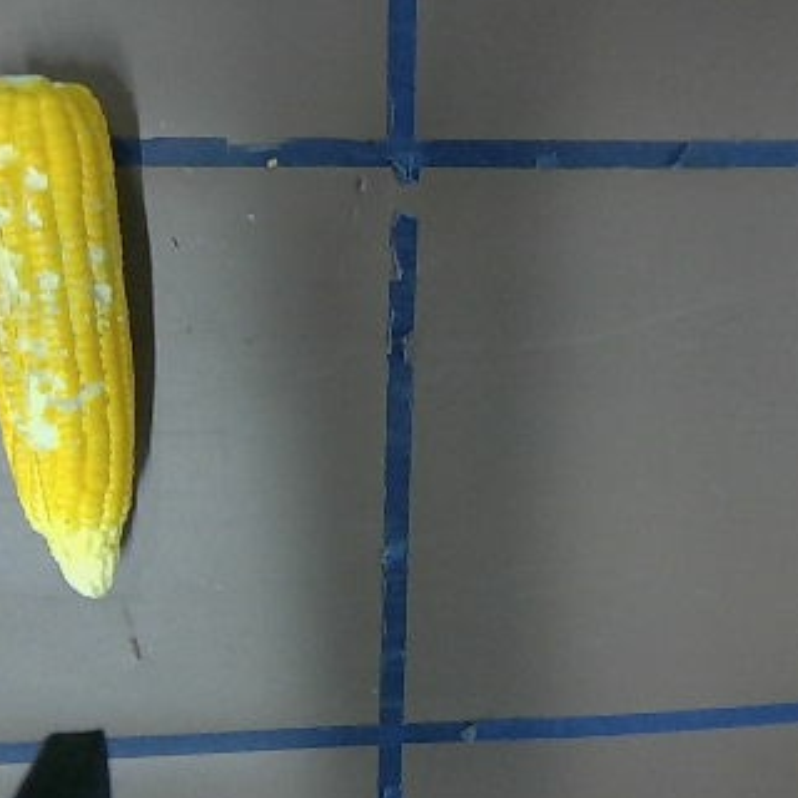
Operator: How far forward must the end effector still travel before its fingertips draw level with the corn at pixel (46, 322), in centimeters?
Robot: About 22 cm.
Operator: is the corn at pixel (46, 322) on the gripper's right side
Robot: No.
